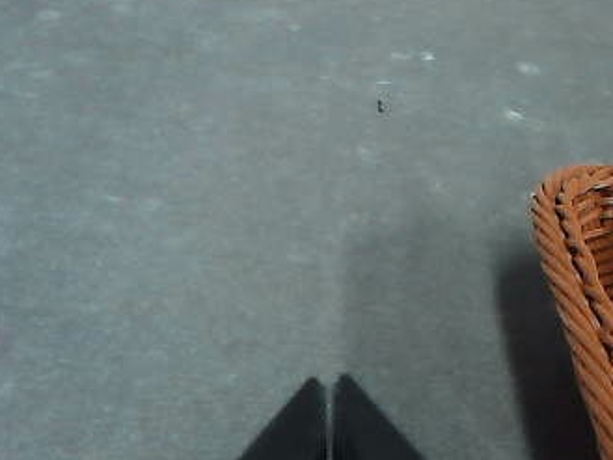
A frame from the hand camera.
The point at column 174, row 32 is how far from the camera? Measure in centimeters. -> It's roughly 53.8 centimeters from the lens.
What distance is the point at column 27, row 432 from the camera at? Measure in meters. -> Around 0.271 meters.
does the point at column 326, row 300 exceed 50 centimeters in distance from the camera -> No
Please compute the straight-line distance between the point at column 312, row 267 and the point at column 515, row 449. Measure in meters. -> Best guess: 0.113 meters.
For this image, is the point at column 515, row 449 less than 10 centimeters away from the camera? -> No
